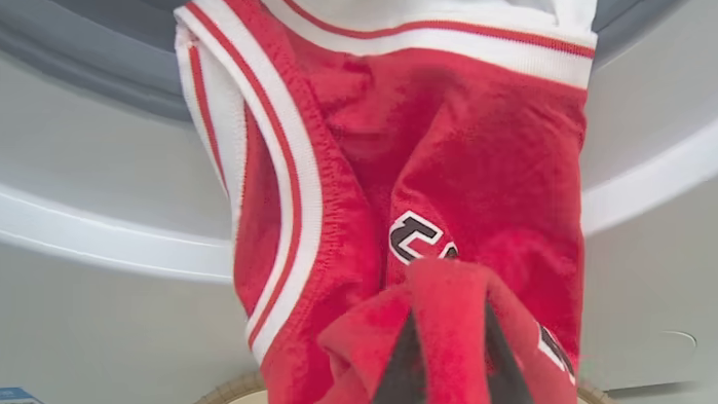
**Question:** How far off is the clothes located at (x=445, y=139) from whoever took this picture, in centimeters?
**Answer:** 16.2 centimeters

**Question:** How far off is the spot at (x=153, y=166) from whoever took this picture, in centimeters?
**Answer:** 20.6 centimeters

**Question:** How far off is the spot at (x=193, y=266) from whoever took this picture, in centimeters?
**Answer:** 23.5 centimeters

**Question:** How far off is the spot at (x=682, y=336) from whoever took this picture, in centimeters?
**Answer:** 30.3 centimeters

